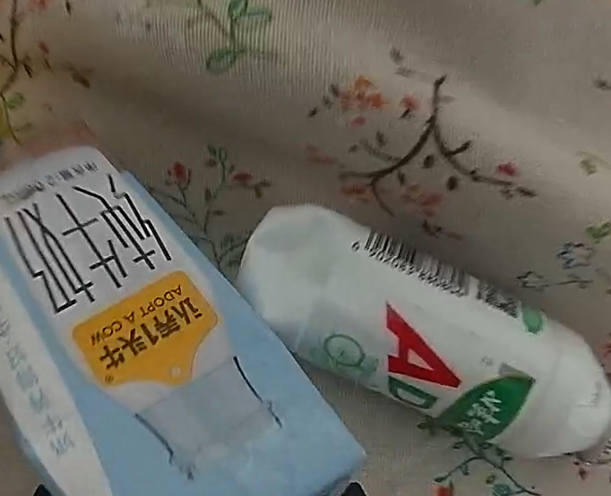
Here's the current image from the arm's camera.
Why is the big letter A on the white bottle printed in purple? The big letter A on the bottle is red, not purple.
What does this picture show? A light blue and white milk carton and a white plastic bottle are lying on a floral-patterned cloth.
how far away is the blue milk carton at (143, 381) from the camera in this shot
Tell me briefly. About 9.3 centimetres.
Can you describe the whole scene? Two drink containers lie on a pale cloth printed with branches, leaves and small flowers. On the left is a light blue and white carton with a yellow label, seen upside down. On the right is a white bottle on its side, with a barcode and red and green printing.
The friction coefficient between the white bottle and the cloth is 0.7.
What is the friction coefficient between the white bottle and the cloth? The friction coefficient between the white bottle and the cloth is 0.7.
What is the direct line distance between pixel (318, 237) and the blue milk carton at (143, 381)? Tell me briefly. I get 6.1 centimetres.
